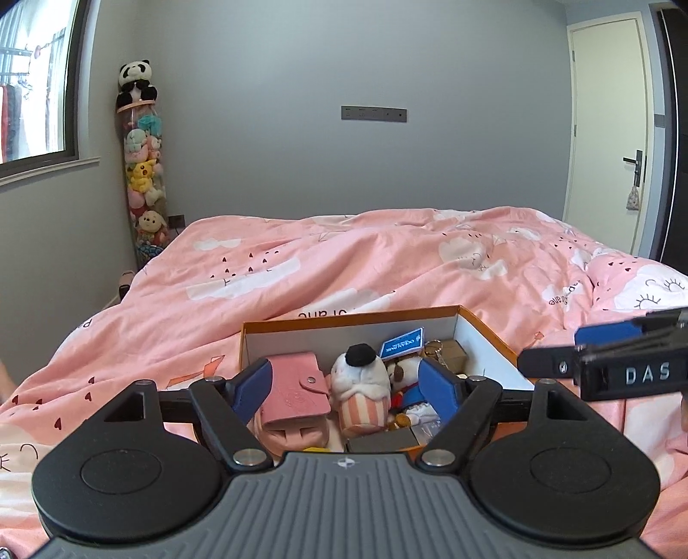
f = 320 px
spatial distance the surface at (333, 131) to the white plush cupcake toy at (362, 393) - 1891 millimeters.
measured depth of the flat grey block at (379, 440) - 309 millimeters.
the brown cardboard cube at (452, 354) camera range - 415 millimeters.
depth at the small plush dog at (406, 371) - 367 millimeters.
the surface at (310, 479)/the pink snap-button wallet at (295, 388) farther from lens - The pink snap-button wallet at (295, 388).
